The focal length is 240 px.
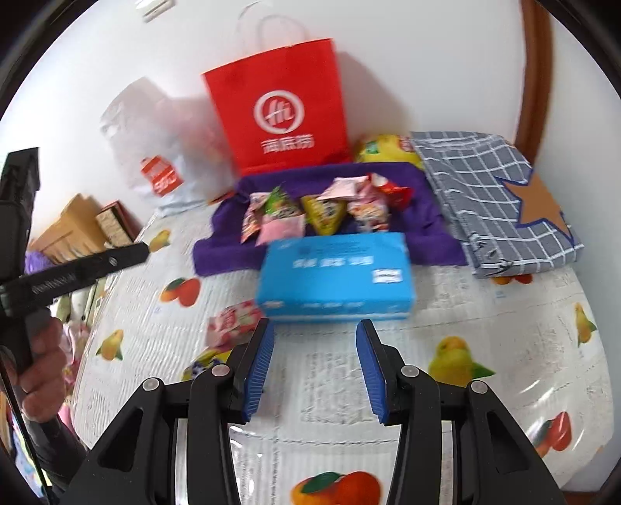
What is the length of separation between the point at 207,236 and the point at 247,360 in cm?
37.6

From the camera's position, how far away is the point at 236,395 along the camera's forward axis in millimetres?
68

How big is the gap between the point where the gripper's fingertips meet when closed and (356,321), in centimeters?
13.3

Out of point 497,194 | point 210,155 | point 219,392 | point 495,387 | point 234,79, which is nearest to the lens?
point 219,392

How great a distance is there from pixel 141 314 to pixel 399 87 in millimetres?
647

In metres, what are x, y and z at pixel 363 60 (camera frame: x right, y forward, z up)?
(0.094, 0.337, 0.400)

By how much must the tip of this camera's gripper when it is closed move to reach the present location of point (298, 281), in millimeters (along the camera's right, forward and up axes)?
(-18, 104, 20)

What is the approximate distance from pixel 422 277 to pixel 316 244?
13.8 centimetres

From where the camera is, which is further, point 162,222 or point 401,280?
point 162,222

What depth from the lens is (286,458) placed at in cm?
17.1

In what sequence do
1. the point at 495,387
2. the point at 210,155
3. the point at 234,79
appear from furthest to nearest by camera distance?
1. the point at 210,155
2. the point at 234,79
3. the point at 495,387

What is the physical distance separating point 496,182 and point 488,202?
0.081 m

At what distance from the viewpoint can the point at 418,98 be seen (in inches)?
15.20

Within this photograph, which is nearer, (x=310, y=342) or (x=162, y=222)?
(x=310, y=342)

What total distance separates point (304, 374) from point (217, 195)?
41.7 centimetres

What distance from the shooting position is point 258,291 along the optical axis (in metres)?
0.237

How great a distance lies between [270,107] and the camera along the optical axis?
34.4 centimetres

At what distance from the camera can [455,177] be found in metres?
0.334

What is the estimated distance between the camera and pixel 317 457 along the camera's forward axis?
0.169m

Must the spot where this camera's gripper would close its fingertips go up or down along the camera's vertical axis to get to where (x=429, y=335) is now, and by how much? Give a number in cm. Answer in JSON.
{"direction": "down", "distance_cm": 4.0}

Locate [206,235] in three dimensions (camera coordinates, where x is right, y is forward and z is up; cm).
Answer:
(-20.0, 40.7, 5.3)

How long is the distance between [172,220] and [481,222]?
1.947 feet

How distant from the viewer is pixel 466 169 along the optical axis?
1.185ft

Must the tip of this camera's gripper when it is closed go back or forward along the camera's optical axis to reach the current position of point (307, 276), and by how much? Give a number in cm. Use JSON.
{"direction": "forward", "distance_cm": 10.6}

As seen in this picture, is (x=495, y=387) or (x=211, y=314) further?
(x=211, y=314)

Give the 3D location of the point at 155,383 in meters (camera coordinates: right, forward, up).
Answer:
(-0.057, 0.063, -0.042)

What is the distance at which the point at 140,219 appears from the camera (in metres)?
0.709
